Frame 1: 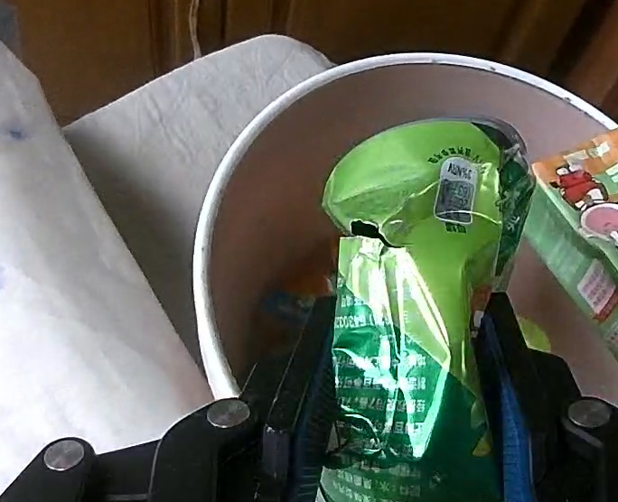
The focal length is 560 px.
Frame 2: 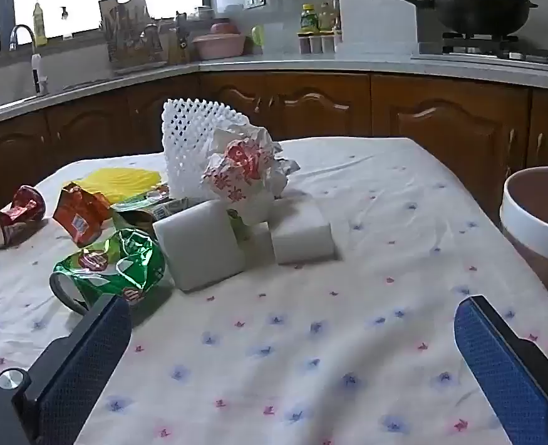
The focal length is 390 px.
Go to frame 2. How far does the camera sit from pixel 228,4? Looks like 84 in.
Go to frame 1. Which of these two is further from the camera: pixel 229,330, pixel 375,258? Pixel 229,330, I'd say.
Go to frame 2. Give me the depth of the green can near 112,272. 11 in or so.
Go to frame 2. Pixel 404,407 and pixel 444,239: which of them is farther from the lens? Pixel 444,239, by depth.
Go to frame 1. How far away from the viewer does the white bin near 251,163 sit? 8 in or so.
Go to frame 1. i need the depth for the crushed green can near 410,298 Estimated at 4 in.
